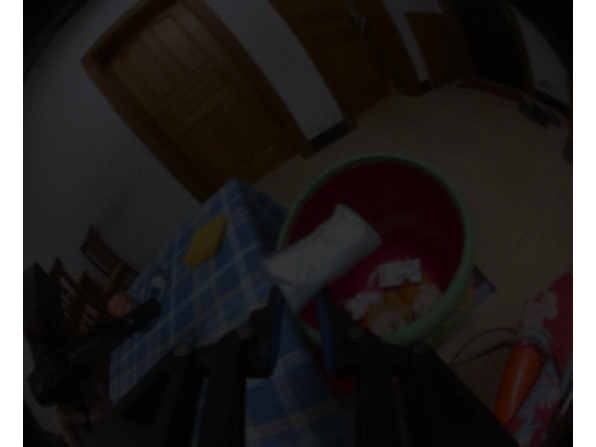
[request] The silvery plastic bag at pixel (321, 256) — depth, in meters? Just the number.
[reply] 0.108
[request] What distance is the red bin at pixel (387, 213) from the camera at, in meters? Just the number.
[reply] 0.333
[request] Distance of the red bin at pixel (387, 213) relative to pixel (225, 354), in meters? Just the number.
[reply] 0.332
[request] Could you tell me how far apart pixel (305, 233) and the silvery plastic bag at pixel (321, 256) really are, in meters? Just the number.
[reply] 0.208
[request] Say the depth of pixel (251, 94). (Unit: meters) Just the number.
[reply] 1.338
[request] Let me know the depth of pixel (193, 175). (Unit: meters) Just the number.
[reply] 1.484
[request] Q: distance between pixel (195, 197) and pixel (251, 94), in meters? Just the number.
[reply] 0.930
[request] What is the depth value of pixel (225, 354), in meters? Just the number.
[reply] 0.063
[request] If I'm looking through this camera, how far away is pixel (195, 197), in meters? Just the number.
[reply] 1.508
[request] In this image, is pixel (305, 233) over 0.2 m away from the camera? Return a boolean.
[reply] True
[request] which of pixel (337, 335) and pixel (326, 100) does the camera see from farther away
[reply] pixel (326, 100)
